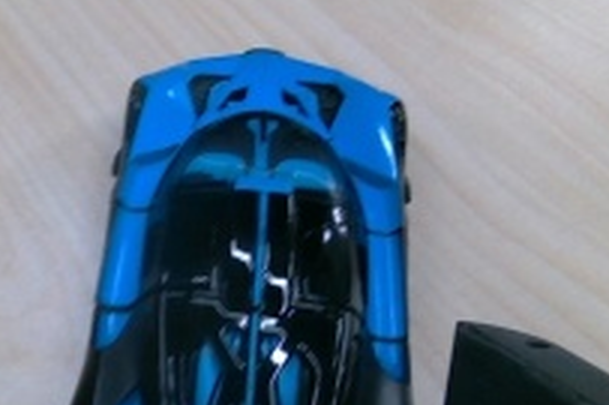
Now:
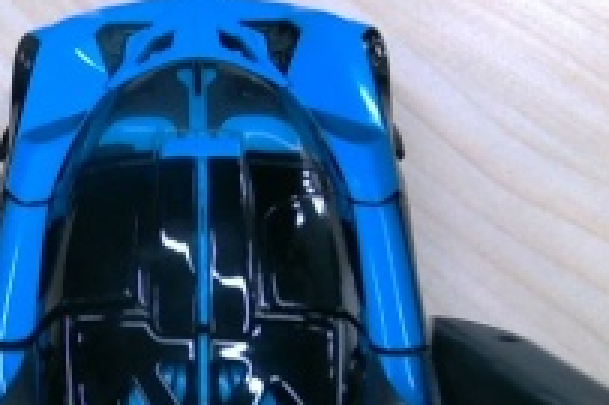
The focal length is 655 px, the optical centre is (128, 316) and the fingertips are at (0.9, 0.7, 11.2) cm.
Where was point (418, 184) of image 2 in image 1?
[424, 216]
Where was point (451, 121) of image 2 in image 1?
[455, 169]
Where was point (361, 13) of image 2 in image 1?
[393, 75]
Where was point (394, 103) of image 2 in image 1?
[409, 156]
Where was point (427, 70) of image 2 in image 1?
[440, 126]
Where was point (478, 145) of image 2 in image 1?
[474, 189]
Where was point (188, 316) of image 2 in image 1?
[246, 299]
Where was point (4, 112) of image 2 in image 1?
[110, 135]
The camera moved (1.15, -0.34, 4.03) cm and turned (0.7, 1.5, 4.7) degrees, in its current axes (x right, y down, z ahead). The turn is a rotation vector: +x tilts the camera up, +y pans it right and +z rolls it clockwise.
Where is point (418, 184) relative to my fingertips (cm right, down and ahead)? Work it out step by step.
Match in image 1: (424, 216)
Lens distortion: small
Without the rotation = (424, 216) rotated by (-0.7, -1.5, -4.7) degrees = (394, 202)
Parallax in x = 394 - 418 = -24 px
Pixels from centre = 394 - 128 = 266 px
Depth = (focal length * move right - pixels from centre * move ahead) / parallax = (655 * 1.15 - 266 * 4.03) / (-24) = (753.25 - 1071.98) / (-24) = -318.73 / (-24) = 13.3 cm
Right of the camera = (x - centre x) * depth / focal length = (418 - 128) * 13.3 / 655 = 5.9 cm
Down from the camera = (y - centre y) * depth / focal length = (184 - 316) * 13.3 / 655 = -2.7 cm
Offset = (right, down, depth) - fingertips = (5.9, -2.7, 13.3) - (0.9, 0.7, 11.2) = (5.0, -3.4, 2.1) cm
Is that point where the fingertips would close? no
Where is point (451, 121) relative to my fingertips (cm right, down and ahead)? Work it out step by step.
Match in image 1: (455, 169)
Lens distortion: small
Without the rotation = (455, 169) rotated by (-0.7, -1.5, -4.7) degrees = (420, 154)
Parallax in y = 154 - 121 = 33 px
Pixels from centre = 154 - 316 = -162 px
Depth = (focal length * move down - pixels from centre * move ahead) / parallax = (655 * (-0.34) - (-162) * 4.03) / 33 = (-222.7 - (-652.86)) / 33 = 430.16 / 33 = 13.0 cm
Right of the camera = (x - centre x) * depth / focal length = (451 - 128) * 13.0 / 655 = 6.4 cm
Down from the camera = (y - centre y) * depth / focal length = (121 - 316) * 13.0 / 655 = -3.9 cm
Offset = (right, down, depth) - fingertips = (6.4, -3.9, 13.0) - (0.9, 0.7, 11.2) = (5.5, -4.6, 1.8) cm
Is that point where the fingertips would close? no
